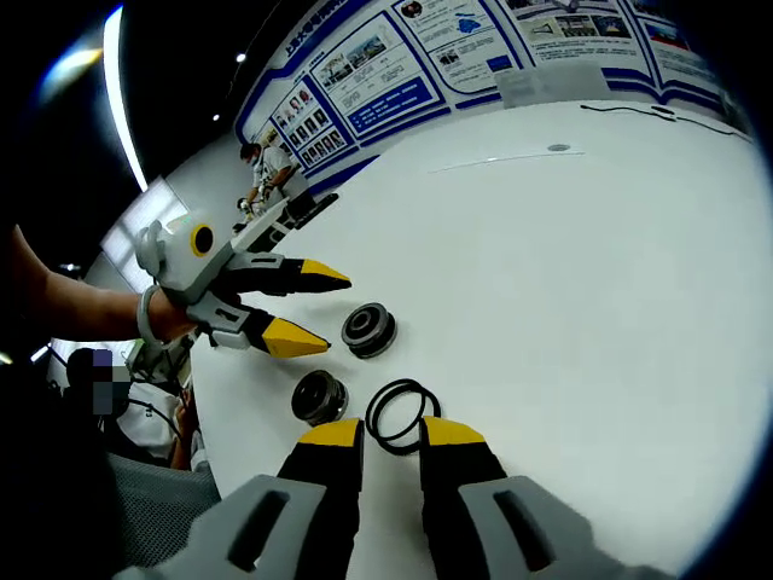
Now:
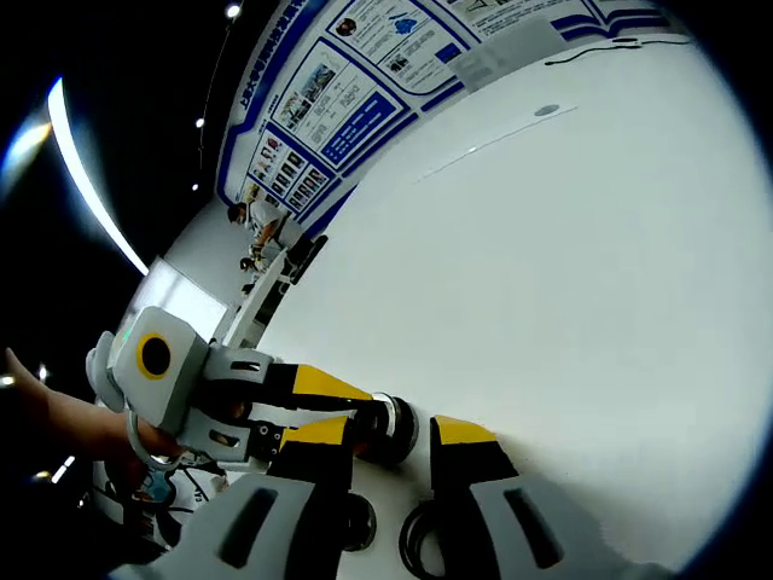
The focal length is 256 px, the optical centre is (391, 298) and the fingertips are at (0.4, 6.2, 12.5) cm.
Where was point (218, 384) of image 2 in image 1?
[236, 273]
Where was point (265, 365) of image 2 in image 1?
[280, 259]
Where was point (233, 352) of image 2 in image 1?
[252, 254]
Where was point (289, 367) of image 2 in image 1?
[297, 262]
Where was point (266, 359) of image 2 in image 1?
[280, 256]
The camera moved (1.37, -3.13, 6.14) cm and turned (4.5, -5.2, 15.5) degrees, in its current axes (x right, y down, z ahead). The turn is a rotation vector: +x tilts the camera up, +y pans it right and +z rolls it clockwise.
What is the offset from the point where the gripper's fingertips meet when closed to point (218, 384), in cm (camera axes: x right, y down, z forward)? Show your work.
In image 1: (236, 273)
Lens distortion: too large to triangulate
Depth ≈ 13.7 cm
Right of the camera ≈ -11.8 cm
Down from the camera ≈ 5.9 cm
From the fingertips = (right, down, depth) - fingertips = (-11.8, 5.9, 13.7) - (0.4, 6.2, 12.5) = (-12.2, -0.3, 1.2) cm
Between the fingers? no
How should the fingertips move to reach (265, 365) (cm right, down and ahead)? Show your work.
In image 1: (280, 259)
Lens distortion: too large to triangulate
Depth ≈ 14.5 cm
Right of the camera ≈ -8.1 cm
Down from the camera ≈ 4.3 cm
From the fingertips = (right, down, depth) - fingertips = (-8.1, 4.3, 14.5) - (0.4, 6.2, 12.5) = (-8.5, -1.9, 2.0) cm
Between the fingers? no
